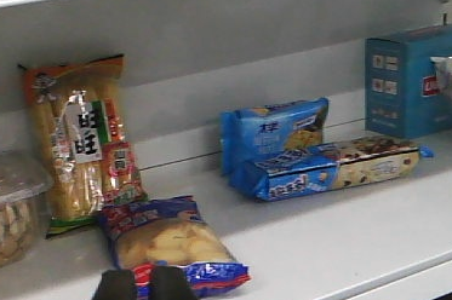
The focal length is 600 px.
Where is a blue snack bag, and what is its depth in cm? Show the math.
Pixel: (255, 133)
Edges: (220, 143), (321, 129)
Size in the image = √((321 - 220)² + (143 - 129)²) = 102 px
Physical size ≈ 13.7 cm
Depth = focal length · physical size / size in the image = 600 · 13.7 / 102 = 80.6 cm
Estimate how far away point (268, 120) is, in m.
0.786
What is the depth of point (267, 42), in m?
0.846
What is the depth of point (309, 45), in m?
0.879
